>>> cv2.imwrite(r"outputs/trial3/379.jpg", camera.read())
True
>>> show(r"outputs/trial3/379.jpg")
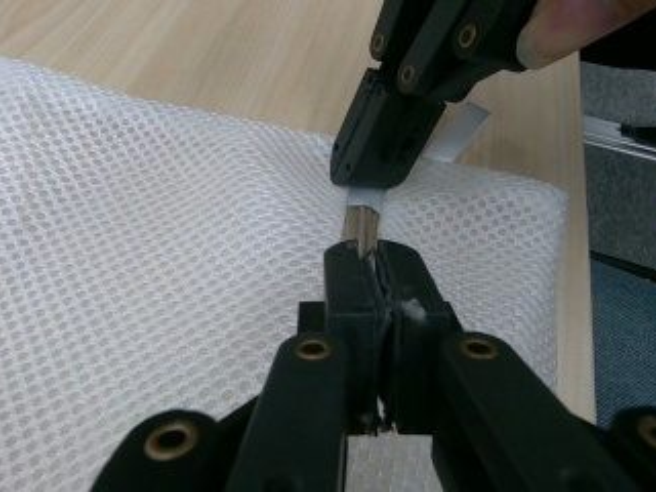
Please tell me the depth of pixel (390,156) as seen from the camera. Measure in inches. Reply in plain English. The camera sees pixel (390,156) at a depth of 5.6 inches.
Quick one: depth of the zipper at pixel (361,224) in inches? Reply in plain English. The distance between the lens and the zipper at pixel (361,224) is 5.9 inches.
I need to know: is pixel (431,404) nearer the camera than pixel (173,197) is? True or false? true
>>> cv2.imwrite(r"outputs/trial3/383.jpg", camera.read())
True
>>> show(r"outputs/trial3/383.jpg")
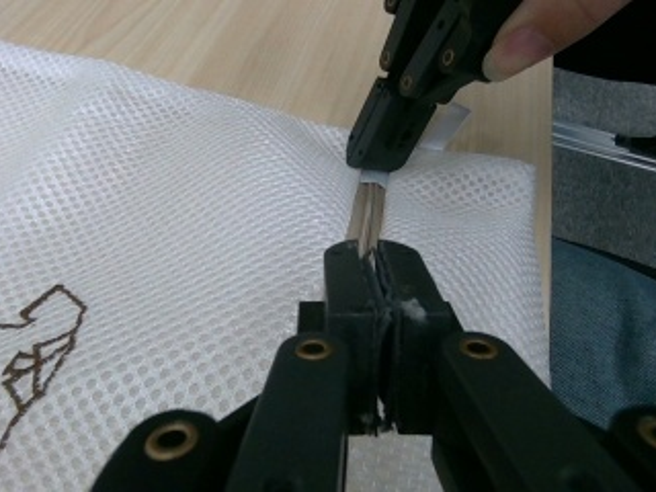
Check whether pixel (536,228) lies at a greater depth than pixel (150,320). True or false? true
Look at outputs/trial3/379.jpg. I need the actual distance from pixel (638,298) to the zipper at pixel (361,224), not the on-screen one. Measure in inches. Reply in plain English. Measured point to point, pixel (638,298) and the zipper at pixel (361,224) are 6.5 inches apart.
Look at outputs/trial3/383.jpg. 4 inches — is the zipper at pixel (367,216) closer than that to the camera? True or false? false
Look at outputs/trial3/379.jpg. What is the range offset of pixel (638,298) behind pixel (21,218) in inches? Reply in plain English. The depth gap between pixel (21,218) and the farther pixel (638,298) is 3.0 inches.
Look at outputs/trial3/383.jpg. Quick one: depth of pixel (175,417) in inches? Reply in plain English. The depth at pixel (175,417) is 2.4 inches.
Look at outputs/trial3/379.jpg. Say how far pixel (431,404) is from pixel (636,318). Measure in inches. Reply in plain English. A straight line from pixel (431,404) to pixel (636,318) would be 7.4 inches long.
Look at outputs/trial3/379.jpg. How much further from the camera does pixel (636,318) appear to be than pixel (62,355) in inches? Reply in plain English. Depth-wise, pixel (636,318) exceeds pixel (62,355) by 3.4 inches.
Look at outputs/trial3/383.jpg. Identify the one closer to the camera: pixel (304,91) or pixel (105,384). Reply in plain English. Between pixel (304,91) and pixel (105,384), the one more in the foreground is pixel (105,384).
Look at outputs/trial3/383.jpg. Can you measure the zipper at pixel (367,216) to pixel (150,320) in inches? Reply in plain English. The straight-line distance between the zipper at pixel (367,216) and pixel (150,320) is 3.8 inches.
